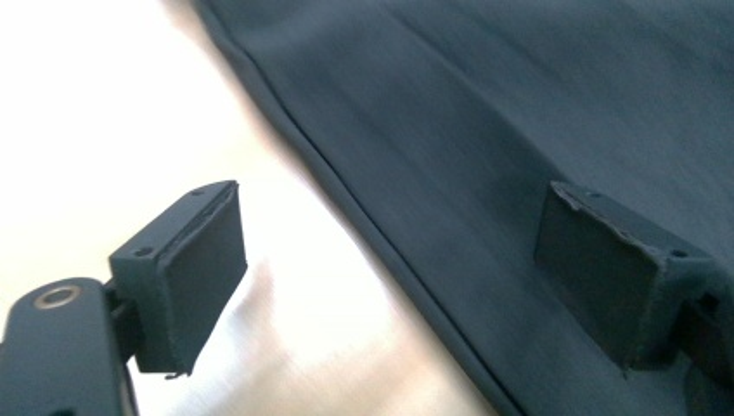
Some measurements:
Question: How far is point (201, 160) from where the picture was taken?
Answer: 13.4 centimeters

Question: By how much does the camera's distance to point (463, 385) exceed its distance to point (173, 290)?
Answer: 3.1 centimeters

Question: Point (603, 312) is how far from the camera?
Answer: 7.7 centimeters

